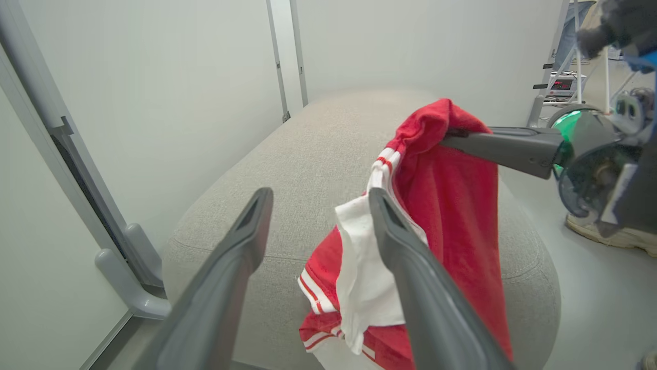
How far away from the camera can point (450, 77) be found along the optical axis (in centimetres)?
123.0

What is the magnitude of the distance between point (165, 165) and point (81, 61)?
0.28 m

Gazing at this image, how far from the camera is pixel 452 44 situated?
1155 mm

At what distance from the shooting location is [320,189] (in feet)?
1.27

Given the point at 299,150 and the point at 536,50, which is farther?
the point at 536,50

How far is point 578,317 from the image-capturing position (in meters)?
0.50

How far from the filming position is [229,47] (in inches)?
37.05

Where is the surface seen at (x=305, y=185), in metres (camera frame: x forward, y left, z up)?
(0.404, 0.033, -0.014)

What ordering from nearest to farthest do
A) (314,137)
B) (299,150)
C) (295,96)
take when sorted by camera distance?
(299,150) < (314,137) < (295,96)

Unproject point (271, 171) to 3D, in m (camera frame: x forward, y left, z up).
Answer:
(0.464, 0.101, 0.009)

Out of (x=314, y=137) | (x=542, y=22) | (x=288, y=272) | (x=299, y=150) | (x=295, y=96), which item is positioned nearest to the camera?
(x=288, y=272)

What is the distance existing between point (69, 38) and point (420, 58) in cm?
125.8

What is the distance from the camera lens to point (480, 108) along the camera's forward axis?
4.189ft

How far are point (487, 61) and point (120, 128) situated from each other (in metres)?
1.42

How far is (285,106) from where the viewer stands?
4.890 feet

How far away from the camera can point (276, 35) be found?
133.0cm

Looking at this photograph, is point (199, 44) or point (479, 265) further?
point (199, 44)

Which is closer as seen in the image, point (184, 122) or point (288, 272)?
point (288, 272)

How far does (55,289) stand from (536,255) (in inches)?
29.02

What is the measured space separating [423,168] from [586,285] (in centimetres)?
71.2

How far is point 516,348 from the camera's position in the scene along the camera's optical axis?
255mm

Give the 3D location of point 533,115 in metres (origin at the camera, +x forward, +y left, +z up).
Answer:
(1.243, -1.049, 0.310)

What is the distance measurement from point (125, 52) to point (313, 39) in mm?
955
